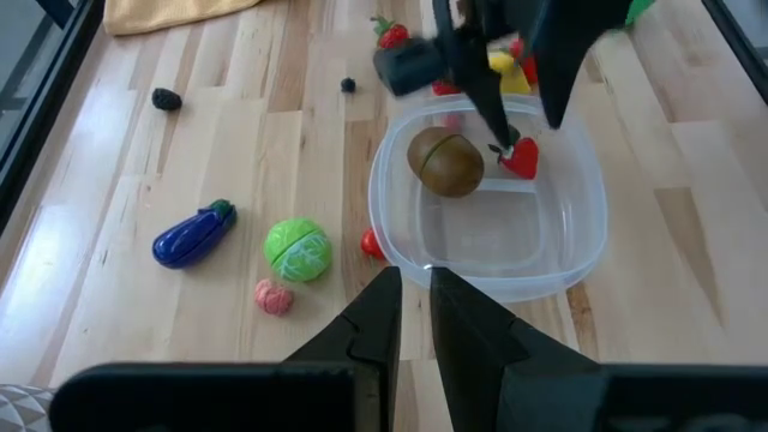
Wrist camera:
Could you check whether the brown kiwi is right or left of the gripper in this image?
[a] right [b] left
[a]
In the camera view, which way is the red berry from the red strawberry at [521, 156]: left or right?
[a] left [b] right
[a]
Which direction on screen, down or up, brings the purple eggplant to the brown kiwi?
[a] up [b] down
[a]
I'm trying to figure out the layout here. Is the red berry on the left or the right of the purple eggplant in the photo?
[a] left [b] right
[b]
